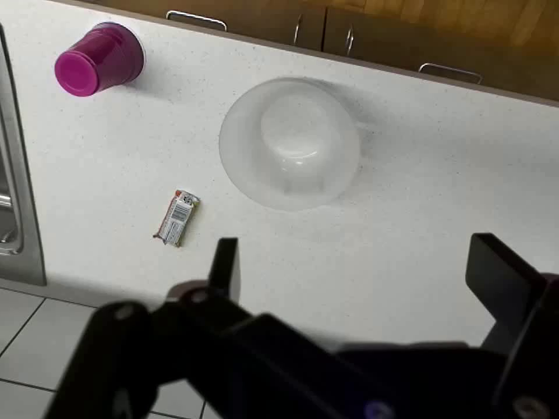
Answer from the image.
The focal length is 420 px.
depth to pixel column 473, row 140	65cm
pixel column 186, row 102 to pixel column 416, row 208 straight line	42cm
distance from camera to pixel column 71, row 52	52cm
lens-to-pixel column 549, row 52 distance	135cm
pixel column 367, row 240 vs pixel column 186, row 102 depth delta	11cm
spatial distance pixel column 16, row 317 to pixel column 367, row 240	75cm
